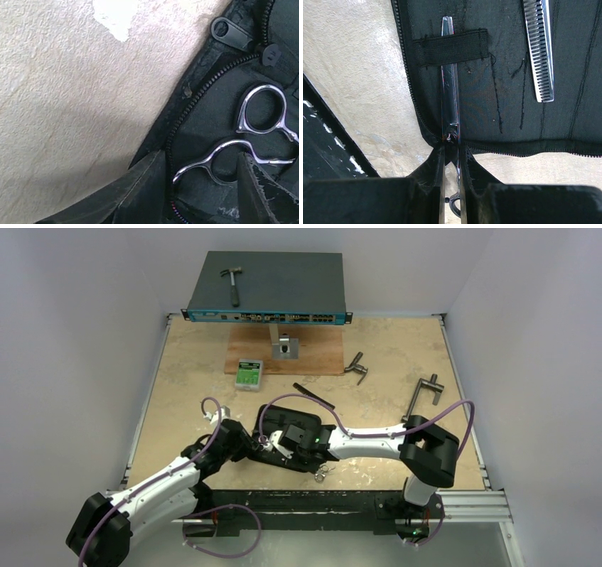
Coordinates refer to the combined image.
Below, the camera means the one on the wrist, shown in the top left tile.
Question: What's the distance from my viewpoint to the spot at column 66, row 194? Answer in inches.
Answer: About 5.8 in

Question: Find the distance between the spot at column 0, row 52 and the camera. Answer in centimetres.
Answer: About 12.4 cm

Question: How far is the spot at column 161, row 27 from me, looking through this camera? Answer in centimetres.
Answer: About 13.8 cm

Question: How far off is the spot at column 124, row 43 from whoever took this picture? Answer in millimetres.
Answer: About 136 mm

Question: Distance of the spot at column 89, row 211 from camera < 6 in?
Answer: Yes

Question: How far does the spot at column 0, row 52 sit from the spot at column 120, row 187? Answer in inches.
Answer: About 2.4 in

